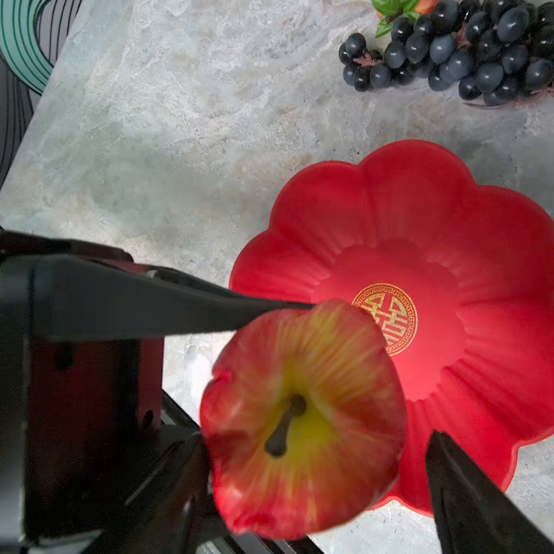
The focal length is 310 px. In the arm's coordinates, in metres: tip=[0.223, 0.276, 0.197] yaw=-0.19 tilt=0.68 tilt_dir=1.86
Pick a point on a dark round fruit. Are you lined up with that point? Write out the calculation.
Dark round fruit: at (489, 74)
Spot straight below the gripper: (312, 450)
Error right in the image ≈ 0.084 m
Error up in the image ≈ 0.199 m
Image right, in the arm's axes = (cos(yaw), sin(yaw)) = (cos(-0.19), sin(-0.19)) = (0.982, -0.189)
Image up, in the arm's axes = (-sin(yaw), cos(yaw)) = (0.189, 0.982)
Move = error right * image right + error up * image up = 0.084 * (0.982, -0.189) + 0.199 * (0.189, 0.982) = (0.120, 0.180) m
Target = tip + move = (0.223, 0.276) + (0.120, 0.180) = (0.343, 0.456) m
Distance to move = sqrt(0.120^2 + 0.180^2) = 0.216 m
Lined up (within 0.02 m)? 0.216 >= 0.02, so no
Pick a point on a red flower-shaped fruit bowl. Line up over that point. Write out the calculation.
Red flower-shaped fruit bowl: at (388, 233)
Spot straight below the gripper: (312, 450)
Error right in the image ≈ 0.004 m
Error up in the image ≈ 0.105 m
Image right, in the arm's axes = (cos(yaw), sin(yaw)) = (cos(-0.19), sin(-0.19)) = (0.982, -0.189)
Image up, in the arm's axes = (-sin(yaw), cos(yaw)) = (0.189, 0.982)
Move = error right * image right + error up * image up = 0.004 * (0.982, -0.189) + 0.105 * (0.189, 0.982) = (0.024, 0.102) m
Target = tip + move = (0.223, 0.276) + (0.024, 0.102) = (0.247, 0.378) m
Distance to move = sqrt(0.024^2 + 0.102^2) = 0.105 m
Lined up to begin with (within 0.02 m)? 0.105 >= 0.02, so no
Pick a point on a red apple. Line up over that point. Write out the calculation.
Red apple: at (304, 422)
Spot straight below the gripper: (312, 450)
Error right in the image ≈ 0.004 m
Error up in the image ≈ 0.013 m
Image right, in the arm's axes = (cos(yaw), sin(yaw)) = (cos(-0.19), sin(-0.19)) = (0.982, -0.189)
Image up, in the arm's axes = (-sin(yaw), cos(yaw)) = (0.189, 0.982)
Move = error right * image right + error up * image up = 0.004 * (0.982, -0.189) + 0.013 * (0.189, 0.982) = (0.006, 0.012) m
Target = tip + move = (0.223, 0.276) + (0.006, 0.012) = (0.229, 0.288) m
Distance to move = sqrt(0.006^2 + 0.012^2) = 0.013 m
Lined up to begin with (within 0.02 m)? 0.013 < 0.02, so yes
